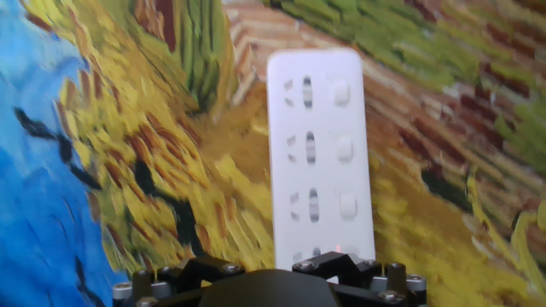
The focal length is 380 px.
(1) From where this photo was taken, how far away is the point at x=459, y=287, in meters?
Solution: 0.313 meters
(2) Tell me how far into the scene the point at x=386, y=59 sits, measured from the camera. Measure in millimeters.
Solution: 323 millimeters
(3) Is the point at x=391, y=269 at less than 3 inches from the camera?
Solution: nope
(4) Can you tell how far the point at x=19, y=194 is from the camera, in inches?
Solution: 11.8 inches
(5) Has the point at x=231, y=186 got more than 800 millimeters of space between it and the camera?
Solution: nope
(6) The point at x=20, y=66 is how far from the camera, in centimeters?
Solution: 30.8 centimeters
